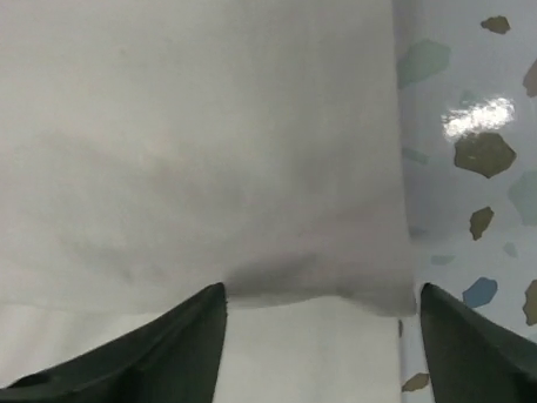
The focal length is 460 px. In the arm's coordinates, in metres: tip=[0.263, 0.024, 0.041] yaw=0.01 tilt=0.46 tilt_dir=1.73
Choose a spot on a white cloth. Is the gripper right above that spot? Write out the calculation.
White cloth: at (169, 123)
Spot straight below the gripper: (329, 251)
Offset right in the image ~ -0.056 m
Offset up in the image ~ 0.049 m
Image right, in the arm's axes = (cos(yaw), sin(yaw)) = (cos(0.01), sin(0.01)) = (1.000, 0.010)
Image up, in the arm's axes = (-sin(yaw), cos(yaw)) = (-0.010, 1.000)
Move = offset right * image right + offset up * image up = -0.056 * (1.000, 0.010) + 0.049 * (-0.010, 1.000) = (-0.056, 0.048) m
Target = tip + move = (0.263, 0.024) + (-0.056, 0.048) = (0.207, 0.072) m
Length of the move = sqrt((-0.056)**2 + 0.048**2) = 0.074 m
Lined up (within 0.02 m)? 0.074 >= 0.02, so no
